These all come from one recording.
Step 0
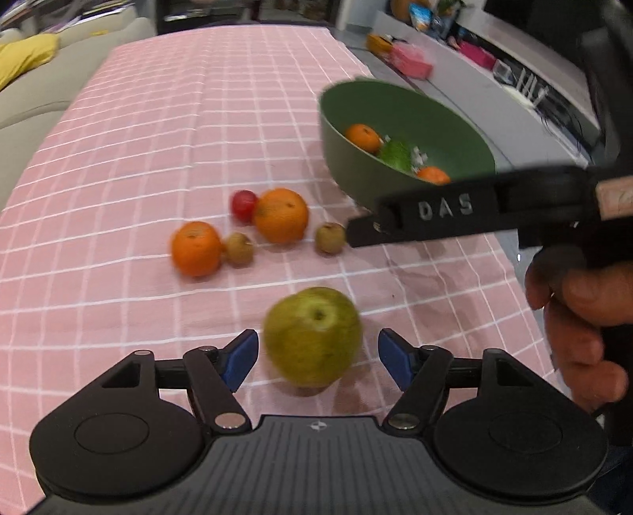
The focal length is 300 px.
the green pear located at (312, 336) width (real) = 5.7cm
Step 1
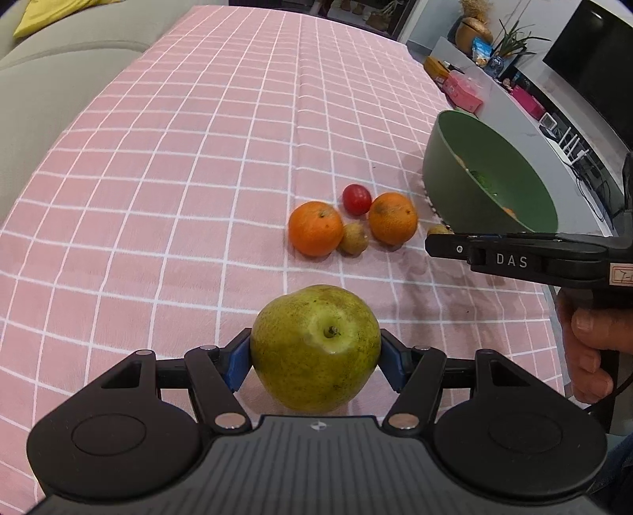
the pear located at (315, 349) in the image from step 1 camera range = 10.4cm
